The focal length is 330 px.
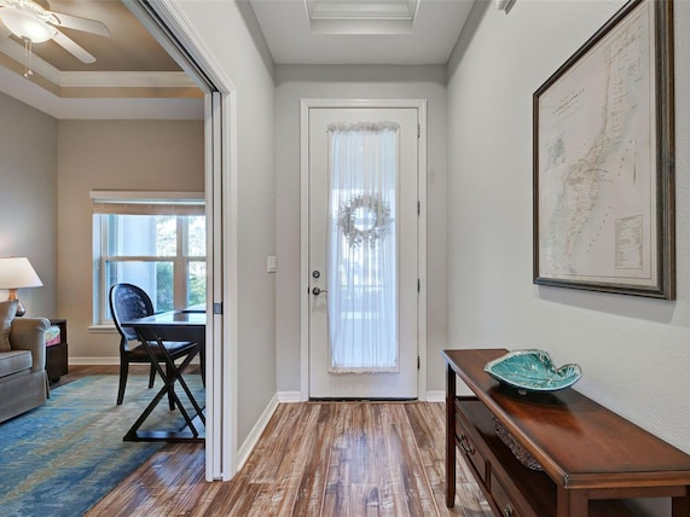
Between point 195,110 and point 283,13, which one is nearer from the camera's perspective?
point 283,13

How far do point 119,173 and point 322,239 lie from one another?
2.70 m

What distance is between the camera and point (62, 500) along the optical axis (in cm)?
166

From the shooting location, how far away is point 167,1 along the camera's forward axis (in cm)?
122

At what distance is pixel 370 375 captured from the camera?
8.88 feet

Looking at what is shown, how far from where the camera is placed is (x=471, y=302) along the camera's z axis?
2111 millimetres

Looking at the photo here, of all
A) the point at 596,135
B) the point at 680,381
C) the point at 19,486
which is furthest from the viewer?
the point at 19,486

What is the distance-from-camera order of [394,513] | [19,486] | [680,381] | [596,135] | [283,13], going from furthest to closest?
[283,13]
[19,486]
[394,513]
[596,135]
[680,381]

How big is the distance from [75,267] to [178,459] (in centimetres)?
295

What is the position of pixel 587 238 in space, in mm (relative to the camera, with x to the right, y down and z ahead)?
(778, -63, 1016)

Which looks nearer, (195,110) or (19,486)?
(19,486)

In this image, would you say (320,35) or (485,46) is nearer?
(485,46)

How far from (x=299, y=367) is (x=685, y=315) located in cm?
245

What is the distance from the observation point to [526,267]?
56.5 inches

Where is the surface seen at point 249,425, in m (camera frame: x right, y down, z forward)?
(-0.59, 1.04, 2.07)

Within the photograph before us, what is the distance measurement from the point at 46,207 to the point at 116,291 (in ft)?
6.19

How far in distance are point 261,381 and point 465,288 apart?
1559 mm

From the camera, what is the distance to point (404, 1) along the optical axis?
223 centimetres

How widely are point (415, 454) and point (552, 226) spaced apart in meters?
1.53

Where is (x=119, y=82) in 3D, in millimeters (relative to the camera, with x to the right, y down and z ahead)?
(-2250, -1756, 3389)

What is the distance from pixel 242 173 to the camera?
1.95 m

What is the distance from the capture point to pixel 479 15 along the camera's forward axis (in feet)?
6.50

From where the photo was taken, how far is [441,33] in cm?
233
